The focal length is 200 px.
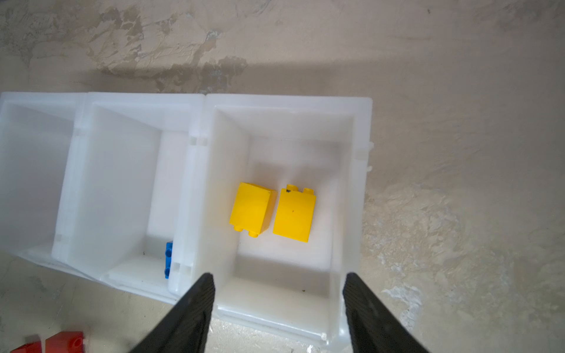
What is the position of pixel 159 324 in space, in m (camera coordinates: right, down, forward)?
(-0.039, 0.046, 0.065)

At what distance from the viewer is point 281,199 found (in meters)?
0.179

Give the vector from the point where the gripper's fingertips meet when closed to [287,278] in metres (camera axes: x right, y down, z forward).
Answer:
(0.010, 0.050, 0.109)

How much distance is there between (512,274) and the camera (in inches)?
6.54

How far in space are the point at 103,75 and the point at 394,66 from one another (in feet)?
1.252

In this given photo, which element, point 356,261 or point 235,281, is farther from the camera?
point 235,281

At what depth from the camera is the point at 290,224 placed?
0.572ft

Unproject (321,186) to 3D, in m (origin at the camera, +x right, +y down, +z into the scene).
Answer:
(0.043, 0.013, 0.204)

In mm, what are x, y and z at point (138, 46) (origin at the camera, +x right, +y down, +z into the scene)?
(-196, -165, 276)

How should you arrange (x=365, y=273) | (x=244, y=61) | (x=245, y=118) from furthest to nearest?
1. (x=244, y=61)
2. (x=365, y=273)
3. (x=245, y=118)

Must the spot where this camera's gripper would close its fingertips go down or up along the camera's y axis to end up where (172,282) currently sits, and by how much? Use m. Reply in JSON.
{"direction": "down", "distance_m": 0.025}

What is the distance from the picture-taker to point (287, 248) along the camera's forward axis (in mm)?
206

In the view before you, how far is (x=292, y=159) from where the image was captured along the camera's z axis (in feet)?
0.695

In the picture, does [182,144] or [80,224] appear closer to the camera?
[80,224]

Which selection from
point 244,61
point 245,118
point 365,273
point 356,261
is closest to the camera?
point 356,261

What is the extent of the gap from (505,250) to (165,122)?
335 mm

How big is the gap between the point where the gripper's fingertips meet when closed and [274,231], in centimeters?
8.2

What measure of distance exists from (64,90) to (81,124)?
0.677ft

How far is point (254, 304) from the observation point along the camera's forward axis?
0.569 ft

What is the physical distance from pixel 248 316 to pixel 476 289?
0.646 ft

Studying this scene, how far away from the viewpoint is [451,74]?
0.620 ft

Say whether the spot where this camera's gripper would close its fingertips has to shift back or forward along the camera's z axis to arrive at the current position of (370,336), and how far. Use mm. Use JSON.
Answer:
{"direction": "back", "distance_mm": 23}

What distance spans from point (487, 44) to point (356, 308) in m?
0.253

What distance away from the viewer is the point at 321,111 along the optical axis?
133 mm

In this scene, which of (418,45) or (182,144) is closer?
(418,45)

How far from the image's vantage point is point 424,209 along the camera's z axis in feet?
0.604

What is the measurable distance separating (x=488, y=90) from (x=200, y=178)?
0.263 metres
